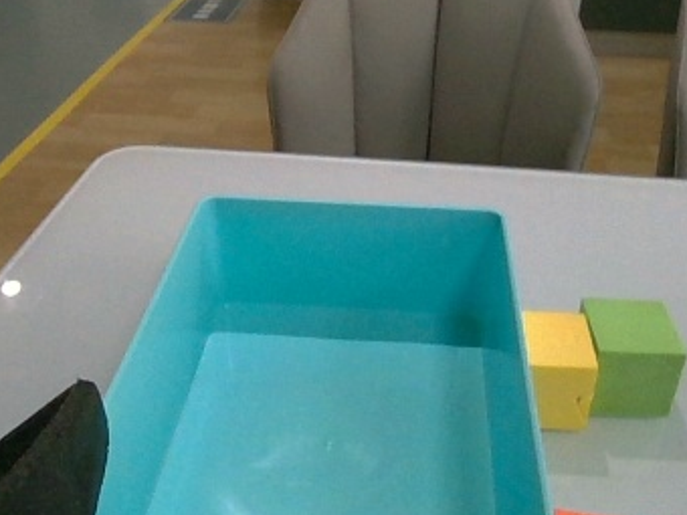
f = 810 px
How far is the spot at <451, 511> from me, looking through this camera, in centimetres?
51.3 centimetres

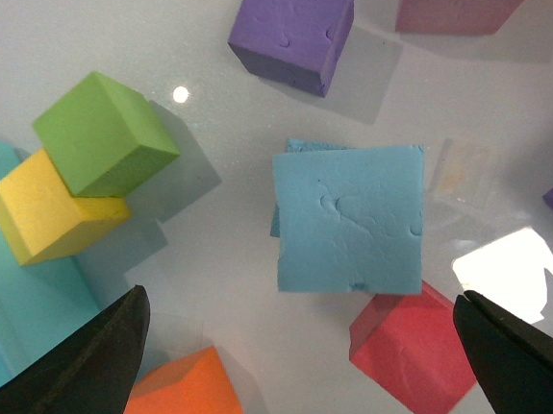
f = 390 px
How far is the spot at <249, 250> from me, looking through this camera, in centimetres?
29.3 centimetres

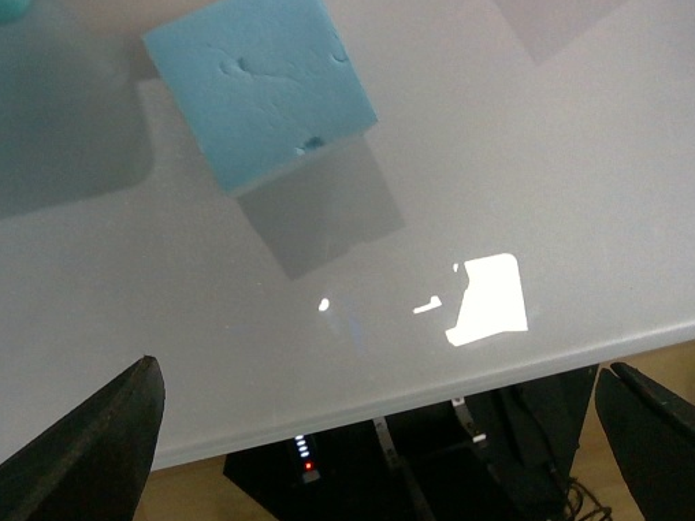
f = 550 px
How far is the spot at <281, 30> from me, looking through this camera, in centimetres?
18.1 centimetres

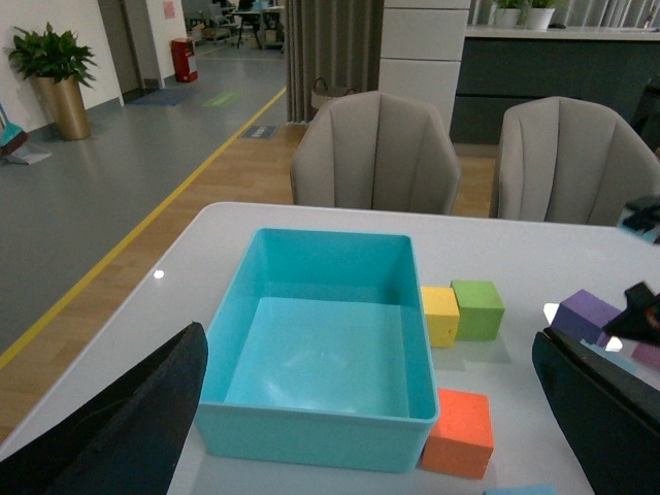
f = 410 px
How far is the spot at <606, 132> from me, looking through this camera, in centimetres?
97.1 centimetres

